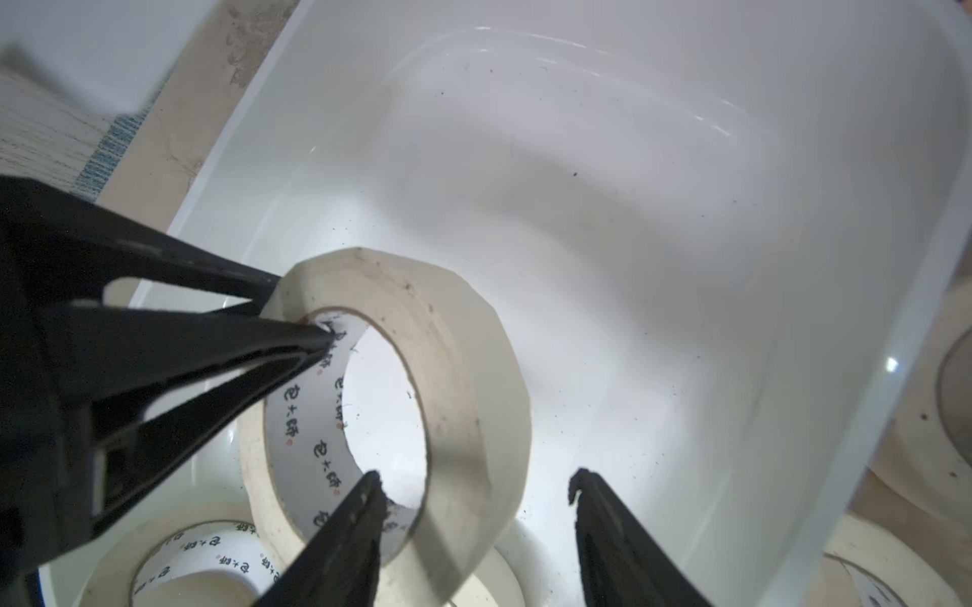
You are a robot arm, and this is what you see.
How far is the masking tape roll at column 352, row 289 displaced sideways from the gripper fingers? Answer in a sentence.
I need to move sideways to line up with the masking tape roll at column 352, row 289, and the move is 41 mm left.
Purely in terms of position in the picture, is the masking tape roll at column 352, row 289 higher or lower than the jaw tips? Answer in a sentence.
In the picture, the masking tape roll at column 352, row 289 appears higher than the jaw tips.
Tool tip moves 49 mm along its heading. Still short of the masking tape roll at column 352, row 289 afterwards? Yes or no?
no
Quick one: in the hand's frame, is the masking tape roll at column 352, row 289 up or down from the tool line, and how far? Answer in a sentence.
The up/down offset of the masking tape roll at column 352, row 289 from the tool axis, in the gripper's own frame, is 43 mm up.
